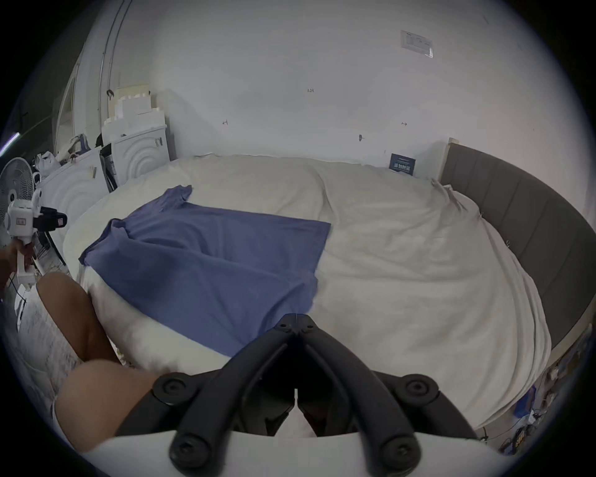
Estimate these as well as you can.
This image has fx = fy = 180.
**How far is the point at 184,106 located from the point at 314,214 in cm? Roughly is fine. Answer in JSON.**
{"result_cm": 160}

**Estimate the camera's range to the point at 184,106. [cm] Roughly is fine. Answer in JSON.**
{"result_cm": 104}

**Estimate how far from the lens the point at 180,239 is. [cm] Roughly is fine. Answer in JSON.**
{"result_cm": 34}

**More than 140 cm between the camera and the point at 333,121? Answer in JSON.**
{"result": false}

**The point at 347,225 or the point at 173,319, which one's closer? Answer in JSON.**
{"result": "point at 173,319"}

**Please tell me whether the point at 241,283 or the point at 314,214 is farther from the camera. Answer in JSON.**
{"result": "point at 314,214"}

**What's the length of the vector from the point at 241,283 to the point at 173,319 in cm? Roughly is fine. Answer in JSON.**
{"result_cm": 13}

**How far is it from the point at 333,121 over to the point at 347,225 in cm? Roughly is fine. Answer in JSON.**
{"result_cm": 90}

